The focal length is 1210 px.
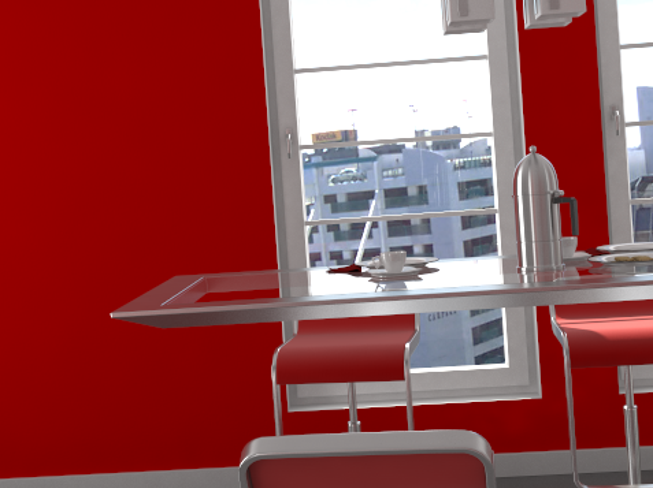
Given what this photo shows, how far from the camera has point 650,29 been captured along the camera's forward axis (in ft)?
15.8

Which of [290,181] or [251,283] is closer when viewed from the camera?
[251,283]

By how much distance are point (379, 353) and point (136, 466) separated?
1770 millimetres

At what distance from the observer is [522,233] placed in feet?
9.23

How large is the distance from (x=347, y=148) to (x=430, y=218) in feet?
1.44

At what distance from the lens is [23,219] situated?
486 cm

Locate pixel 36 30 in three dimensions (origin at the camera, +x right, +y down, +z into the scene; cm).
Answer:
(-117, -86, 481)

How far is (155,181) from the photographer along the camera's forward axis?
190 inches

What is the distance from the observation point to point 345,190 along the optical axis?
4925mm

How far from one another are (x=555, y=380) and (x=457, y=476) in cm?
298

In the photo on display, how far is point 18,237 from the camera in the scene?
487 cm

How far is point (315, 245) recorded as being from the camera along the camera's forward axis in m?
4.94

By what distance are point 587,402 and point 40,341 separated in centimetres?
219

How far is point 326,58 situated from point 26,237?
1.41 m

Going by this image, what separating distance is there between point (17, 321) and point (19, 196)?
510 millimetres

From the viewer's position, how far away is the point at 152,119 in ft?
15.8

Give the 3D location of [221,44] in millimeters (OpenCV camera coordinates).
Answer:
(-419, -794, 4779)

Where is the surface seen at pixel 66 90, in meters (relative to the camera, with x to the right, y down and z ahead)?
(-1.04, -0.62, 4.82)

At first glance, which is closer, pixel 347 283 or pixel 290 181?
pixel 347 283

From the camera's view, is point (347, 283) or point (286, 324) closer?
point (347, 283)

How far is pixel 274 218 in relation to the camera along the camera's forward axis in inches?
190
